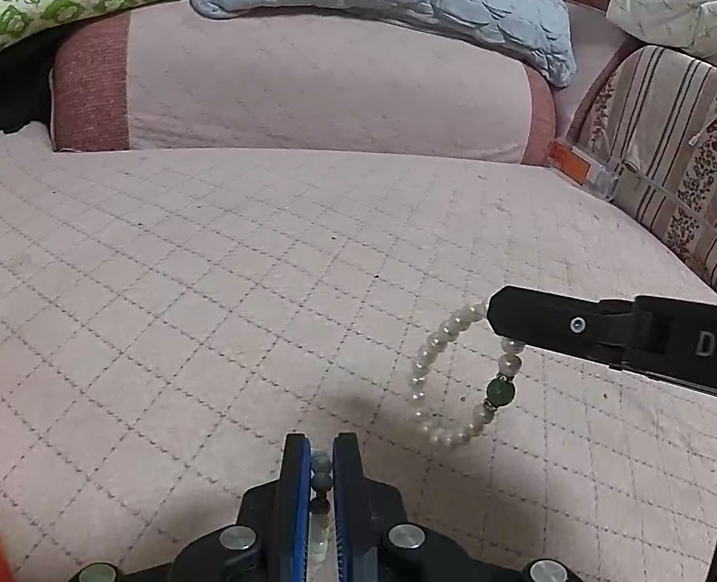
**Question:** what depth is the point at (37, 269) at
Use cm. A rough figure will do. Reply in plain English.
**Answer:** The point at (37, 269) appears at a camera distance of 26 centimetres.

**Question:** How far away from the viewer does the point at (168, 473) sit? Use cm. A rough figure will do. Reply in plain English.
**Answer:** Relative to the camera, the point at (168, 473) sits at a depth of 18 centimetres.

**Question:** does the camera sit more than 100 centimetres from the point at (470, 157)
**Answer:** No

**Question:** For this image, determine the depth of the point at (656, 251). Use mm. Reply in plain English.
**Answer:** The distance between the lens and the point at (656, 251) is 589 millimetres.

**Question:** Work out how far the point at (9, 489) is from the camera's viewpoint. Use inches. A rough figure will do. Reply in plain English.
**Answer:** In camera coordinates, the point at (9, 489) has a depth of 6 inches.

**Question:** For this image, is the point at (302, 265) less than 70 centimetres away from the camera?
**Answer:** Yes

